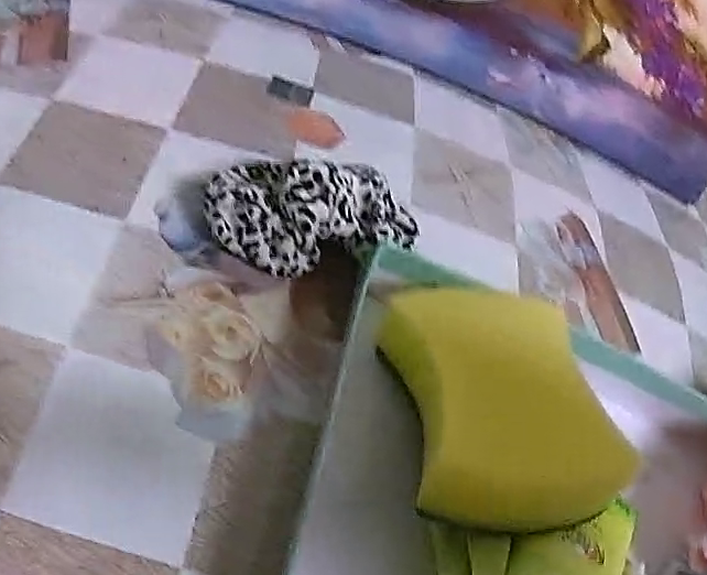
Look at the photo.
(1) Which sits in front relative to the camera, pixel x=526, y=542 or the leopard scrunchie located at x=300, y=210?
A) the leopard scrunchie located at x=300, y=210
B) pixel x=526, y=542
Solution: B) pixel x=526, y=542
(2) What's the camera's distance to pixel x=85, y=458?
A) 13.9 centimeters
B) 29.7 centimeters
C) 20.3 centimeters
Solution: C) 20.3 centimeters
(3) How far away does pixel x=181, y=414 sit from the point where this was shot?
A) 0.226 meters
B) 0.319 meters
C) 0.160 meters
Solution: A) 0.226 meters
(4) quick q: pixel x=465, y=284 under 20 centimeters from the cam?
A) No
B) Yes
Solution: A) No
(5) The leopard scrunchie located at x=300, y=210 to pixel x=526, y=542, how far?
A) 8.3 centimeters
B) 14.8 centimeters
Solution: B) 14.8 centimeters
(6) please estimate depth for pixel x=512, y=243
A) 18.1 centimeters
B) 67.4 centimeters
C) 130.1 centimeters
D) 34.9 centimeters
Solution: D) 34.9 centimeters
